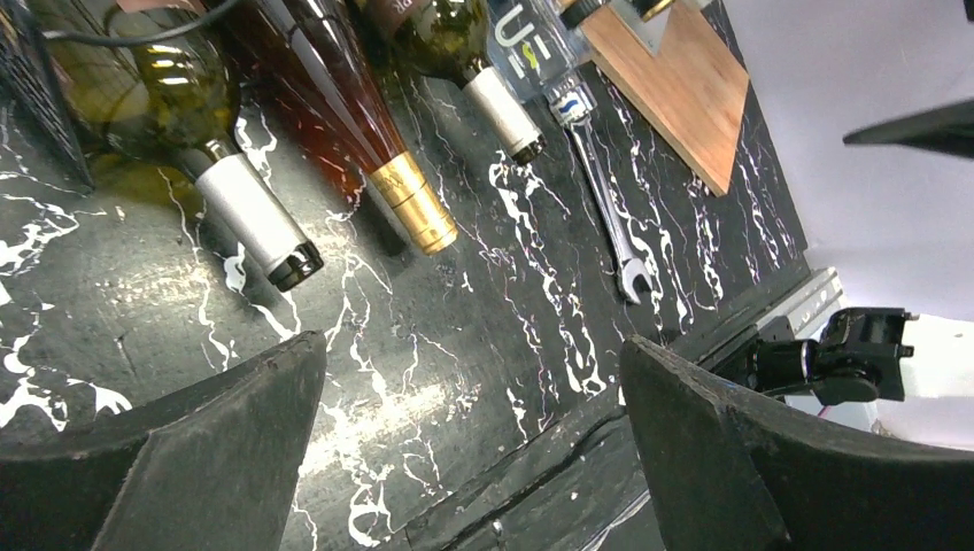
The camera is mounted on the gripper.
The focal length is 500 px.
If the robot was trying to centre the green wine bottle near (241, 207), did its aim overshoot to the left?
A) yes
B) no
B
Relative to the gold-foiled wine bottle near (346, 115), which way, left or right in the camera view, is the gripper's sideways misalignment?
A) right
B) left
A
